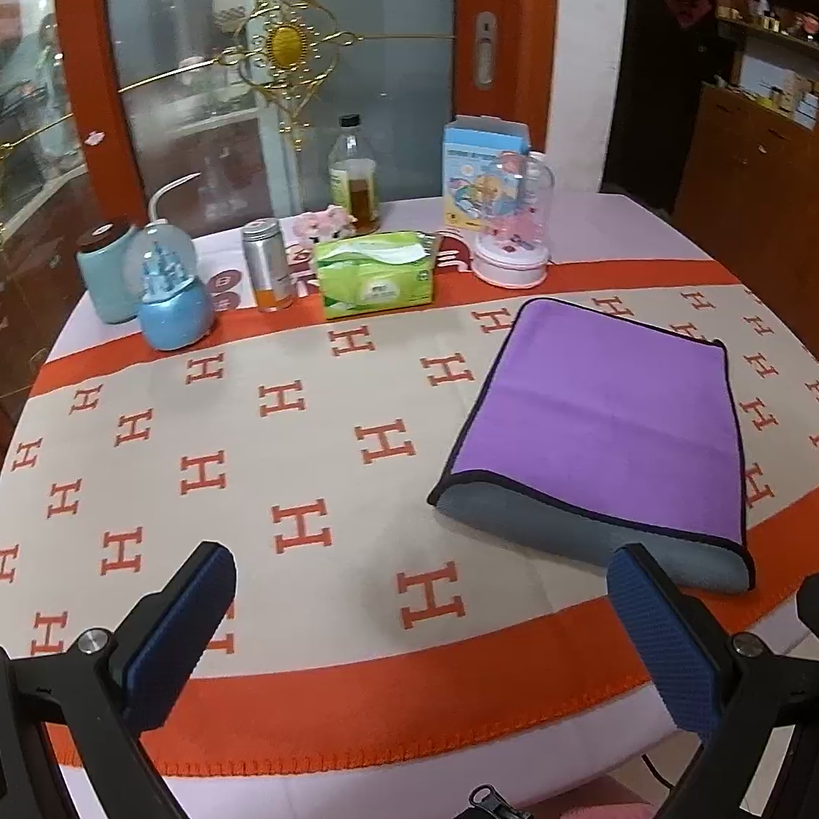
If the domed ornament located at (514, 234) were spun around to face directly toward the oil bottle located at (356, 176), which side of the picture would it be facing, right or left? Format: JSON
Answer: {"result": "left"}
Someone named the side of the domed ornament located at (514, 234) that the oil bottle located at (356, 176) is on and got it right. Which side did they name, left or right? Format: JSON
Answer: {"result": "left"}
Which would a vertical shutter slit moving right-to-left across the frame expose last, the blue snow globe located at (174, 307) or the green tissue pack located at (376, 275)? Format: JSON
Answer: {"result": "the blue snow globe"}
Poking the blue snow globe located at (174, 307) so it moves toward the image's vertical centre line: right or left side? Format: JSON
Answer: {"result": "left"}
